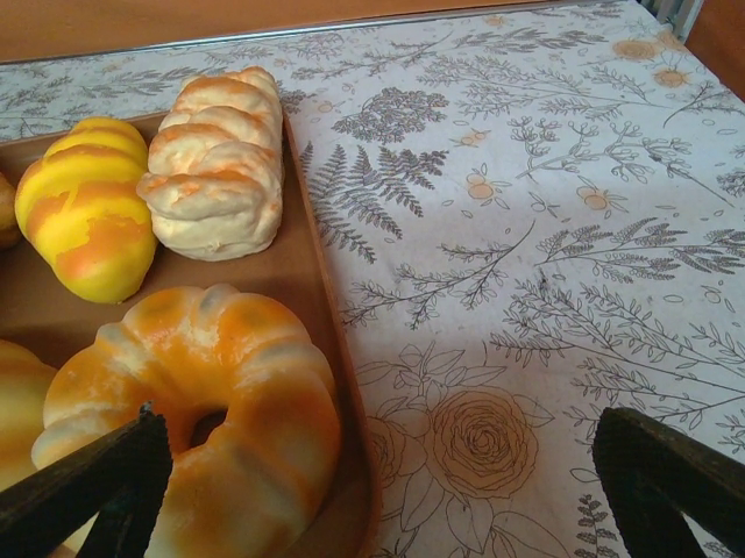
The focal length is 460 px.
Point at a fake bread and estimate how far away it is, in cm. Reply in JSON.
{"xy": [197, 396], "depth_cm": 14.9}
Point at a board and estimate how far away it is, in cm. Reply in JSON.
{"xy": [305, 262], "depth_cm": 20.9}
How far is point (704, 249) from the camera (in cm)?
20.6
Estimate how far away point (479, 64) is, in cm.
31.2
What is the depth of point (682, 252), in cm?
20.5
